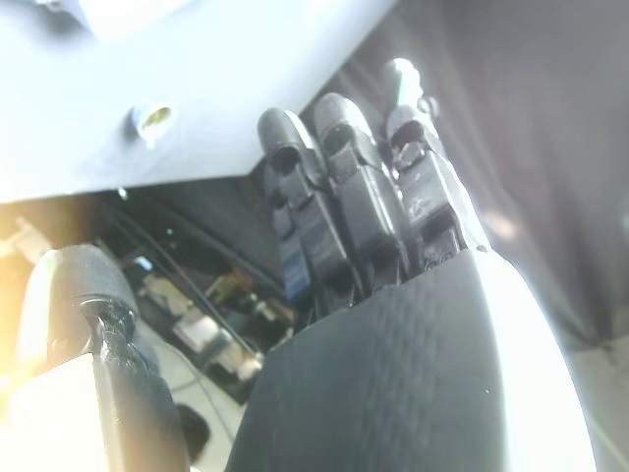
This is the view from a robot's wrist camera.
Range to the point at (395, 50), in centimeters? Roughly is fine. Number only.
65

